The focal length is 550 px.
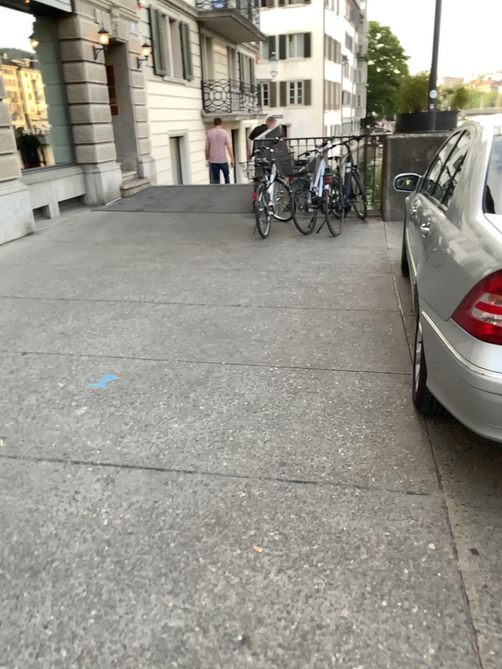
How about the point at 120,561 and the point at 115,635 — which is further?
the point at 120,561

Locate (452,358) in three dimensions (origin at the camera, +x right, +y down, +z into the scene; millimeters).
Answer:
(715, 91, 1980)

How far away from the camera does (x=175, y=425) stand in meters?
2.75

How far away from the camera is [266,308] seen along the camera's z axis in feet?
14.3

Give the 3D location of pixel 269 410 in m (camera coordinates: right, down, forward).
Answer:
(0.09, 0.40, 2.88)

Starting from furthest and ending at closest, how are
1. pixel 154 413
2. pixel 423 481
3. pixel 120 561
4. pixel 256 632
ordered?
pixel 154 413, pixel 423 481, pixel 120 561, pixel 256 632

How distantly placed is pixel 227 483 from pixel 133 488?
1.27 ft

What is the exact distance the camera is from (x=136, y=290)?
4.85 metres

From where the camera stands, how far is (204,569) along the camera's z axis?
1873mm

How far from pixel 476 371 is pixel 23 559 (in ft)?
5.53

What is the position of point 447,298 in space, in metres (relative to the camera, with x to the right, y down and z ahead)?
(0.74, -0.13, 2.11)

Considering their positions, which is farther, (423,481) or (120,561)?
(423,481)

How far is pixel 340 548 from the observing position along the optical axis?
1.95 meters

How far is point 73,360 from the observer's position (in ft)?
11.5

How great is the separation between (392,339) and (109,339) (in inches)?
75.9

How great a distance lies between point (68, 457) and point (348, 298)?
2757mm

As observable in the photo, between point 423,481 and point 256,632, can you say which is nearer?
point 256,632

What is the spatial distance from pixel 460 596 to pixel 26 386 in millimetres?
2476

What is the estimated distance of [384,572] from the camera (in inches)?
72.6

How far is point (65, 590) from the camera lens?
1807 millimetres

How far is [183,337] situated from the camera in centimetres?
386

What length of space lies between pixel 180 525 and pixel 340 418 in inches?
41.2

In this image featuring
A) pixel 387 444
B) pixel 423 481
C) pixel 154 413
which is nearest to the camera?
pixel 423 481
